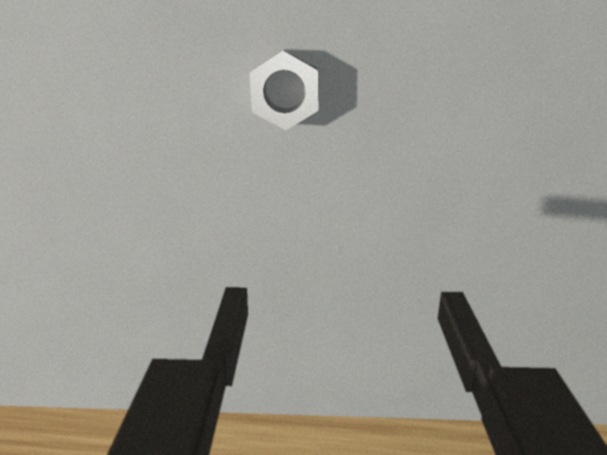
Question: Please report the distance between the lens and pixel (260, 96).
Answer: Approx. 9.6 inches

Question: The nut at (272, 109) and pixel (226, 260): which is further from the camera?
Answer: Pixel (226, 260)

Question: So how far away from us is pixel (186, 84) in this picture?
Answer: Approx. 10.2 inches

Question: Checking: how far is the nut at (272, 109) from pixel (105, 255)?
Answer: Approx. 5.3 inches

